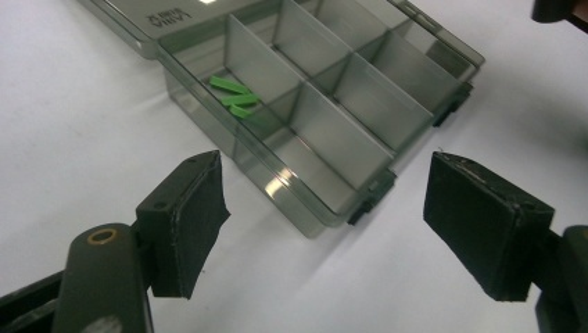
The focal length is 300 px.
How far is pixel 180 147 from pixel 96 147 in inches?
1.67

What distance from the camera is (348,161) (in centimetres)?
17.7

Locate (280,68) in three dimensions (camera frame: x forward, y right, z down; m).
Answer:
(0.172, -0.007, -0.056)

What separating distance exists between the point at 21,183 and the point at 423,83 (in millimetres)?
248

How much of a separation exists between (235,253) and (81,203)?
0.078 metres

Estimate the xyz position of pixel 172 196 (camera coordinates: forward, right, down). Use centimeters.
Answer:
(7.1, -2.9, 0.7)

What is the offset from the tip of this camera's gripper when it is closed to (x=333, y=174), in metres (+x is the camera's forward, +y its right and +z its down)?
(0.076, 0.015, -0.001)

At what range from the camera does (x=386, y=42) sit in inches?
8.70

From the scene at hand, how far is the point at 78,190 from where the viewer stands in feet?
0.478

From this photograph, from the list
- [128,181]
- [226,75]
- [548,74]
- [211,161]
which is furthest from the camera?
[548,74]

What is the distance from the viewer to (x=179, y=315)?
131 millimetres

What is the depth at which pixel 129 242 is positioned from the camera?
63 mm

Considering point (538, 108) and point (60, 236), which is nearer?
point (60, 236)

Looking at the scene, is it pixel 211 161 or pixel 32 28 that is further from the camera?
pixel 32 28

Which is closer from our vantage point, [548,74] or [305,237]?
[305,237]

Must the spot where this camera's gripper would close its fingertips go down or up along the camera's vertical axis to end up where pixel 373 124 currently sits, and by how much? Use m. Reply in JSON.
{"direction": "up", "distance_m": 0.036}

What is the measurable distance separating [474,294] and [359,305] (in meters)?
0.075

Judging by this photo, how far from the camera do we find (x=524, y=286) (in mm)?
73

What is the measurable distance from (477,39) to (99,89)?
14.32 inches

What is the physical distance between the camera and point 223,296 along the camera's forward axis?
0.140m

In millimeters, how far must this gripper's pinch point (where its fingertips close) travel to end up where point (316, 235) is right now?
56

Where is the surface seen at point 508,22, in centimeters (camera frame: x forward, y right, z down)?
(36.6, 26.6, -17.6)

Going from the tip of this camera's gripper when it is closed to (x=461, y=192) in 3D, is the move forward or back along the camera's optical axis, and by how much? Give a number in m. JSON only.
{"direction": "back", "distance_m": 0.030}

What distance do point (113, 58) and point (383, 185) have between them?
182 millimetres

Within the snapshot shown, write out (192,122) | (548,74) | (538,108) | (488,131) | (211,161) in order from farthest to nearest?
1. (548,74)
2. (538,108)
3. (488,131)
4. (192,122)
5. (211,161)

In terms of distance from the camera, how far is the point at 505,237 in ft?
0.227

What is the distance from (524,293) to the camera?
73mm
